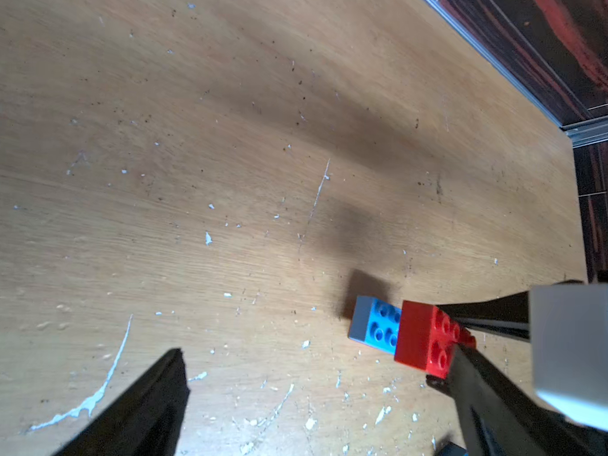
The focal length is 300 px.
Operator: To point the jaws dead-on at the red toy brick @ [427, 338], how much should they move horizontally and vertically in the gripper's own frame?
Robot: Right by 6.1 cm / down by 5.1 cm
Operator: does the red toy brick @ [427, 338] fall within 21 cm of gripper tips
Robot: Yes
